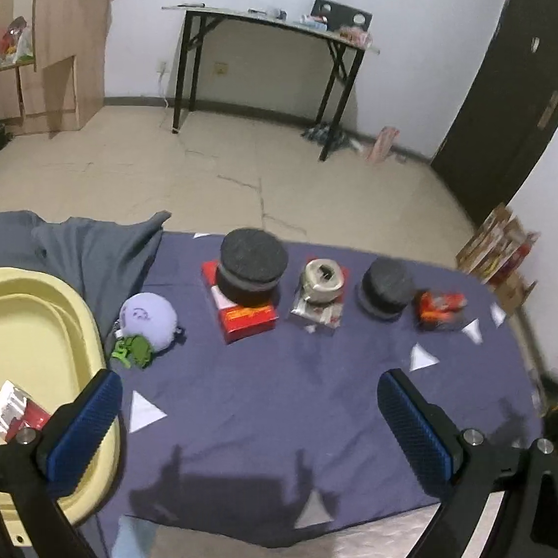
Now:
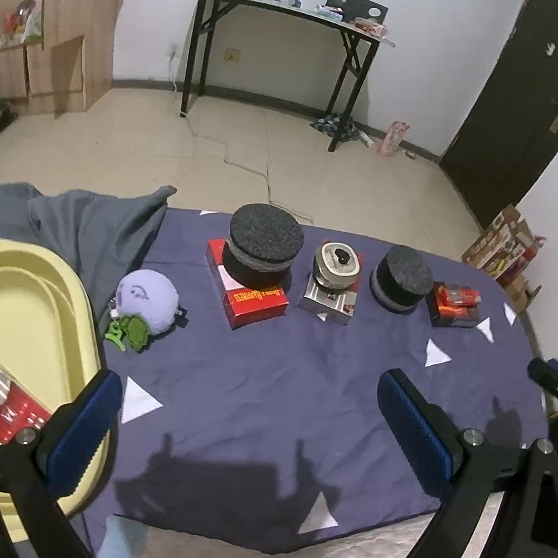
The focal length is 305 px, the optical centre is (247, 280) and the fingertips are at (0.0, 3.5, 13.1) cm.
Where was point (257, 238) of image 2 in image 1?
[245, 261]
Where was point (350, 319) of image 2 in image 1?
[336, 329]
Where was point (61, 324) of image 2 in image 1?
[71, 345]
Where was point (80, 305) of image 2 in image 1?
[87, 327]
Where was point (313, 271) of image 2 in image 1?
[299, 287]
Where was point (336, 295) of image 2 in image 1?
[323, 308]
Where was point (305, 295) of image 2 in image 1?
[293, 309]
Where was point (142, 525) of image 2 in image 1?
[150, 524]
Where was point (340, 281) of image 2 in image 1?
[325, 295]
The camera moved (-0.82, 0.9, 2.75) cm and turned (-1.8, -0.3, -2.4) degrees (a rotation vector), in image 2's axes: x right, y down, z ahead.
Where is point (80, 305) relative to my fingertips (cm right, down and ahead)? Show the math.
Match in image 1: (87, 327)
Lens distortion: too large to triangulate
Depth: about 22.7 cm
Right of the camera: about -14.1 cm
Down from the camera: about 2.1 cm
Offset = (right, down, depth) - fingertips = (-14.1, 2.1, 22.7) - (0.0, 3.5, 13.1) = (-14.1, -1.4, 9.6) cm
Between the fingers? no
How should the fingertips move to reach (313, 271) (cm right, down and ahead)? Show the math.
Match in image 1: (299, 287)
Lens distortion: small
Corrected for the turn = (299, 287) rotated by (1.8, 0.3, 2.4) degrees = (300, 280)
Shift in x = 300 - 313 = -13 px
Pixels from centre = 300 - 247 = 53 px
Depth = (focal length * move right - pixels from centre * move ahead) / shift = (305 * (-0.82) - 53 * 2.75) / (-13) = (-250.1 - 145.75) / (-13) = -395.85 / (-13) = 30.5 cm
Right of the camera = (x - centre x) * depth / focal length = (313 - 247) * 30.5 / 305 = 6.6 cm
Down from the camera = (y - centre y) * depth / focal length = (271 - 280) * 30.5 / 305 = -0.9 cm
Offset = (right, down, depth) - fingertips = (6.6, -0.9, 30.5) - (0.0, 3.5, 13.1) = (6.6, -4.4, 17.4) cm
Between the fingers? no
